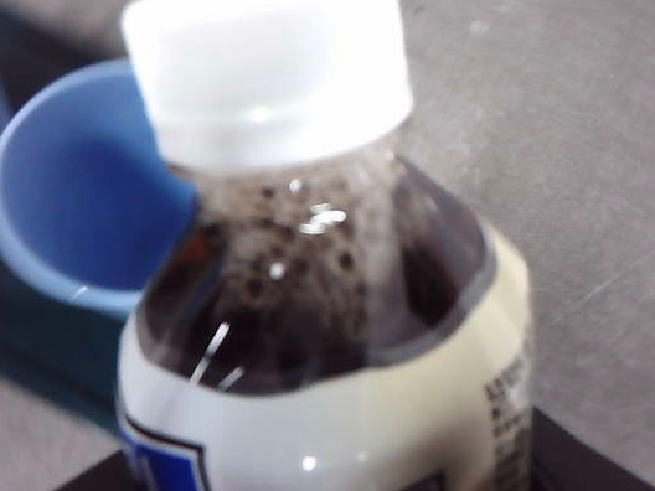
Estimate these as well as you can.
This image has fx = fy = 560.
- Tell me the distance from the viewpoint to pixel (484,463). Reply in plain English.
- About 6.3 cm from the camera.
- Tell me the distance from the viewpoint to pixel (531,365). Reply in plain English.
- About 28.3 cm from the camera.
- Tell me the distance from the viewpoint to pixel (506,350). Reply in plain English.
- About 6.3 cm from the camera.
